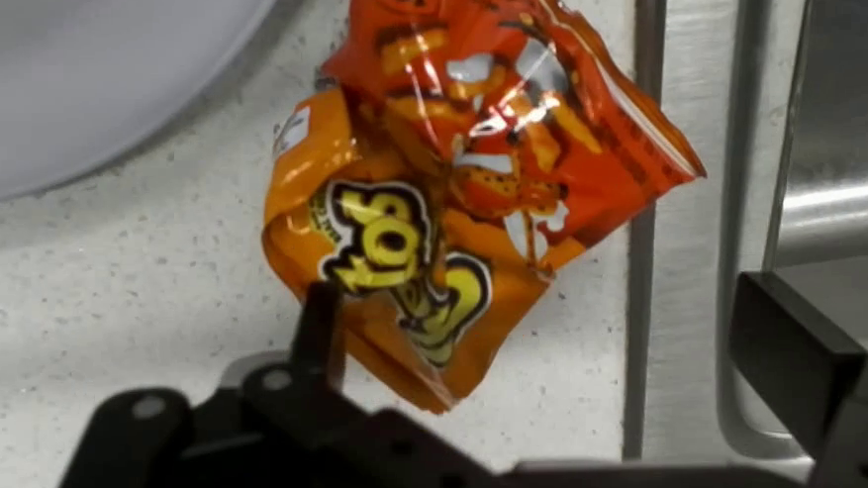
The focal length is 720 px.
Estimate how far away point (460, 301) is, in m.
0.18
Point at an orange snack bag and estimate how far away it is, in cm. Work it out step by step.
Pixel: (486, 148)
Opposite edges: (274, 270), (559, 3)
Size in the image = √((559 - 274)² + (270 - 3)²) = 391 px
Physical size ≈ 9.2 cm
Distance from the camera = focal length · physical size / size in the image = 720 · 9.2 / 391 = 16.9 cm
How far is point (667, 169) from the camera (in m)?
0.19
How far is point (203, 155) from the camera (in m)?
0.21
